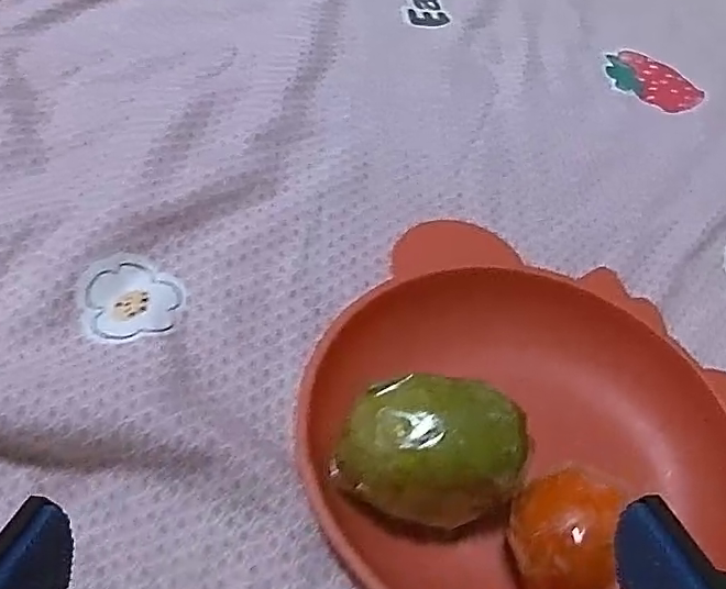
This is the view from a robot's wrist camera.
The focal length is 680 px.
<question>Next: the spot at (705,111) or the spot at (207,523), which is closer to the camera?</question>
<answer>The spot at (207,523)</answer>
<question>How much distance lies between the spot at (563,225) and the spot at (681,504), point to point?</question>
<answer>Approx. 12.3 centimeters</answer>
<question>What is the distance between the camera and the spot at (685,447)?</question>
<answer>Approx. 21.3 centimeters</answer>
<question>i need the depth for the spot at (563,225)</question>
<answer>Approx. 27.3 centimeters</answer>
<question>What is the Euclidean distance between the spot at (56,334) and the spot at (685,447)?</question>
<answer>Approx. 21.1 centimeters</answer>
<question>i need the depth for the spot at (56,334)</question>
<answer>Approx. 19.1 centimeters</answer>
